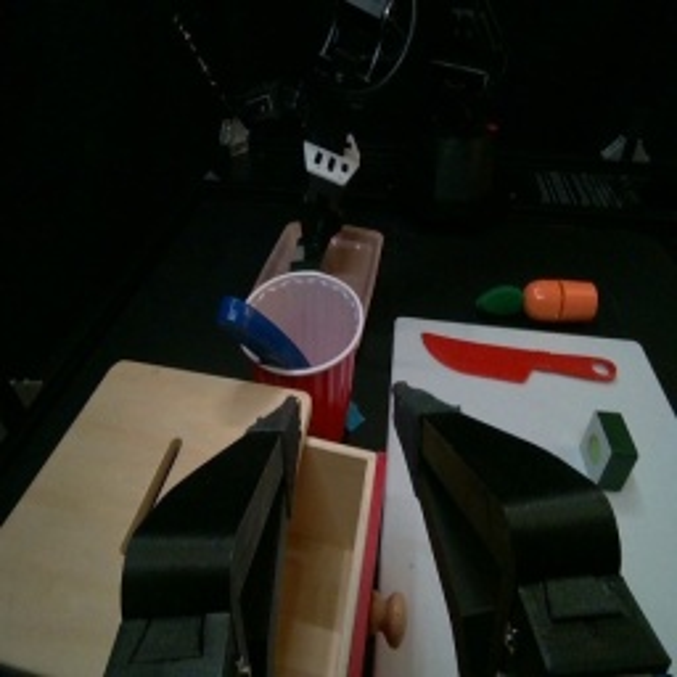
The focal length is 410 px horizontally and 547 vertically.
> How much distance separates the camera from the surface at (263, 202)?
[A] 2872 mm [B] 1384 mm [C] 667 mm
C
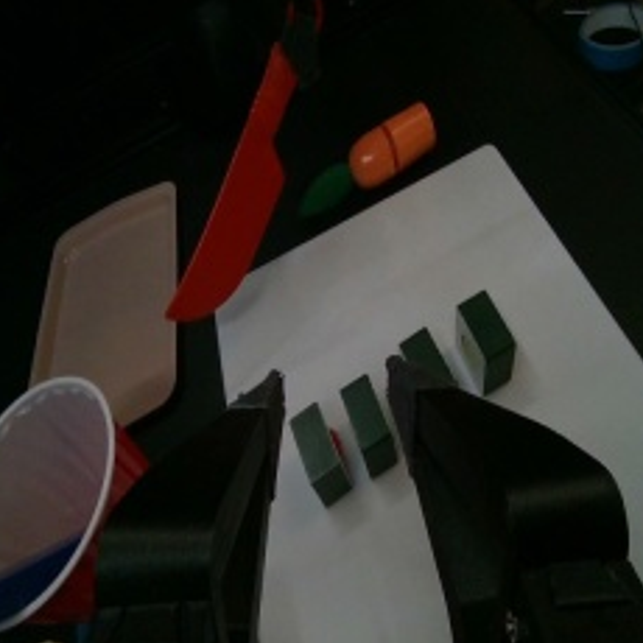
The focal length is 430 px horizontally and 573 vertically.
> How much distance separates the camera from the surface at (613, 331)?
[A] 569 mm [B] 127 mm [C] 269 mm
C
